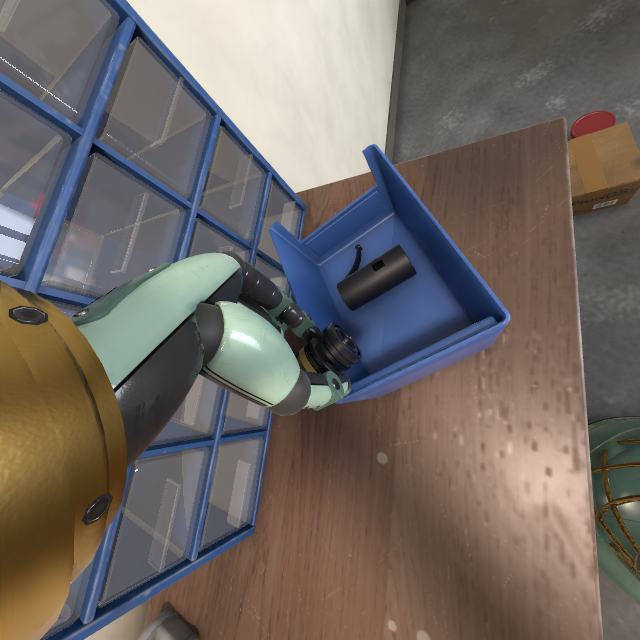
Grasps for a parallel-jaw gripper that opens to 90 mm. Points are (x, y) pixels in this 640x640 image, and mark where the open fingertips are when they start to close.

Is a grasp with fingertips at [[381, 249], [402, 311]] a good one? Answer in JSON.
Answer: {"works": true}

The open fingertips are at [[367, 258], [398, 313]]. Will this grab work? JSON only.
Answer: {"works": true}

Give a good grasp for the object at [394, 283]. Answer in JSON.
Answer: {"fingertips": [[364, 258], [399, 314]]}

